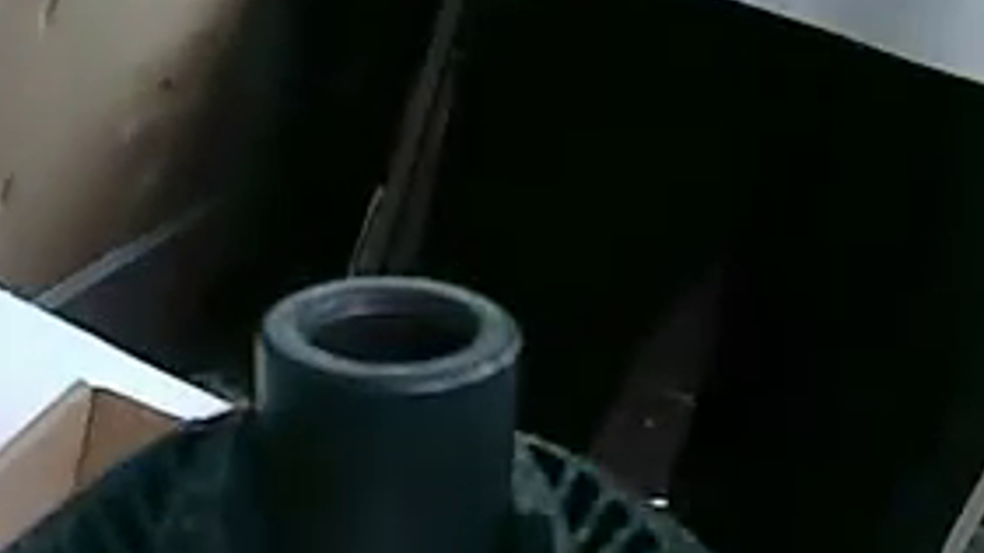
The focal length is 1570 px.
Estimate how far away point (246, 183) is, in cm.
182.6
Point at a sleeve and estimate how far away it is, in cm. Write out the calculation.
Location: (393, 530)
Edges: (250, 539), (513, 545)
Apparent size = sqrt((513 - 250)^2 + (545 - 539)^2) = 263 px
Actual size: about 2.2 cm
Depth = focal length * actual size / apparent size = 1570 * 2.2 / 263 = 13.1 cm
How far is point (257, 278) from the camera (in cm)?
197.4
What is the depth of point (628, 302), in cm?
103.1
